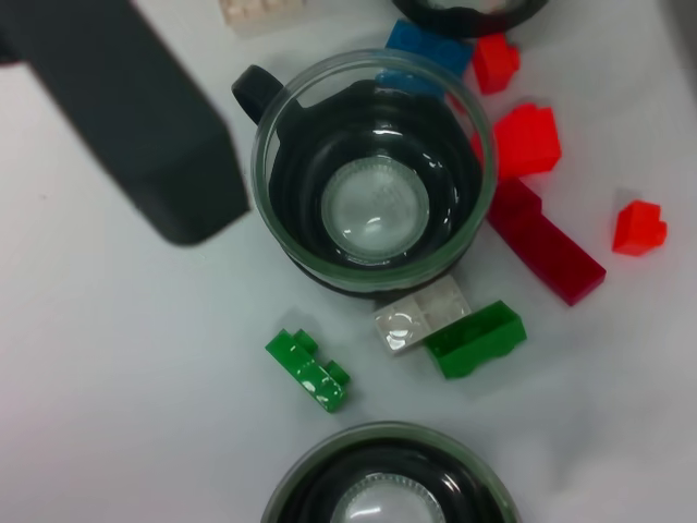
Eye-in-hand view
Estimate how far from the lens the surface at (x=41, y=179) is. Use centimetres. Roughly 25.5 centimetres.
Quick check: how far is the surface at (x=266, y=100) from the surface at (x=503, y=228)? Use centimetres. It comes to 9.6 centimetres.
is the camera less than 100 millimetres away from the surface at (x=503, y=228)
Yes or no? No
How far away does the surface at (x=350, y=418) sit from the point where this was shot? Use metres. Its depth is about 0.234 metres.
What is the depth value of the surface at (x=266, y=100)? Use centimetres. I'd estimate 21.9 centimetres.
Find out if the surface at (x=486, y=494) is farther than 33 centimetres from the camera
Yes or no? No
